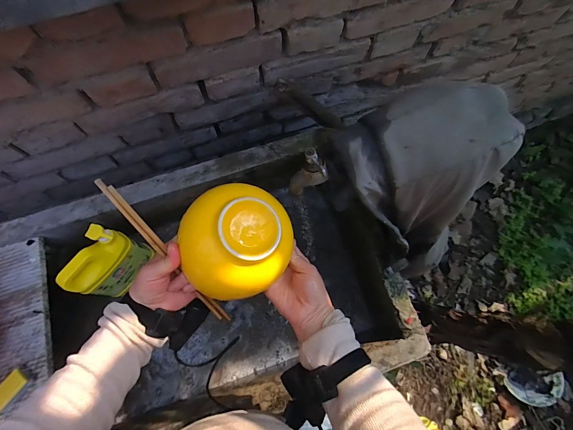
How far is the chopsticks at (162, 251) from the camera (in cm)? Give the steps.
Edge pixels: (97, 178), (224, 318)
Actual size ≈ 24.4 cm
Size in pixels = √((224 - 97)² + (318 - 178)²) = 189 px
Focal length ≈ 300 px
Distance = focal length · actual size / size in pixels = 300 · 24.4 / 189 = 38.7 cm
